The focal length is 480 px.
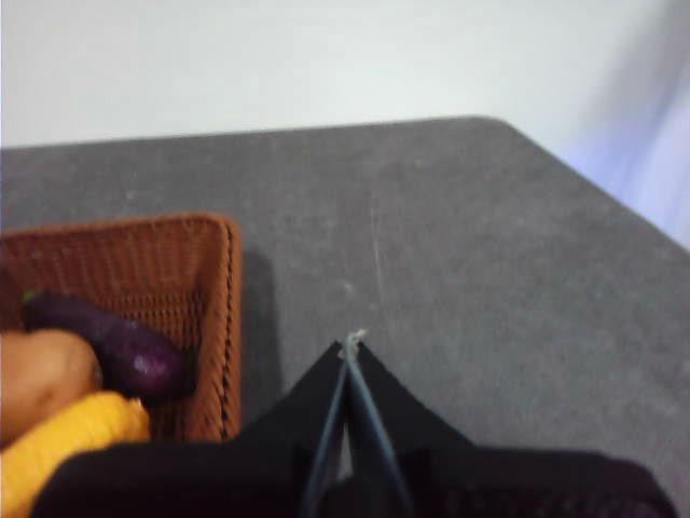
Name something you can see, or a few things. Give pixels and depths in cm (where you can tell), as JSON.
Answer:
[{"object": "purple eggplant", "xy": [107, 340], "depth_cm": 28.8}, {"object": "basket", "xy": [209, 282]}, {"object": "potato", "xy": [38, 377], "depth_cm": 24.7}, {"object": "corn", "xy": [64, 442], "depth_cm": 22.9}]

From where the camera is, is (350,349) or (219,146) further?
(219,146)

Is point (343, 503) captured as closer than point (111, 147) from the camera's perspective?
Yes

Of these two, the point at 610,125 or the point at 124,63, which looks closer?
the point at 124,63

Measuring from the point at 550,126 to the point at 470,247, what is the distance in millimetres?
443

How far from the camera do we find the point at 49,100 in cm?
64.2

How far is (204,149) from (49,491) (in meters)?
0.663

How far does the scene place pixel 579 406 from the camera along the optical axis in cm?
32.0

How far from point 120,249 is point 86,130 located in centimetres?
38.8

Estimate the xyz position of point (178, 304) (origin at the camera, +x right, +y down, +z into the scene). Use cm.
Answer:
(-13.8, 3.7, 38.4)

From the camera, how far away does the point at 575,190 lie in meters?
0.576

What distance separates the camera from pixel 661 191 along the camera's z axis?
0.923 meters

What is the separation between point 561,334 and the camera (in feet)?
1.232

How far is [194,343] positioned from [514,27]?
0.632m

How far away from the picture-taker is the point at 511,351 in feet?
1.179

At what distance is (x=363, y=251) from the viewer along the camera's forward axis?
465 mm

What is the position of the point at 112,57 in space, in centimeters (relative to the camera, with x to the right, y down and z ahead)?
(-31.0, -25.7, 62.8)

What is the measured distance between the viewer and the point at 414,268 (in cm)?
44.4
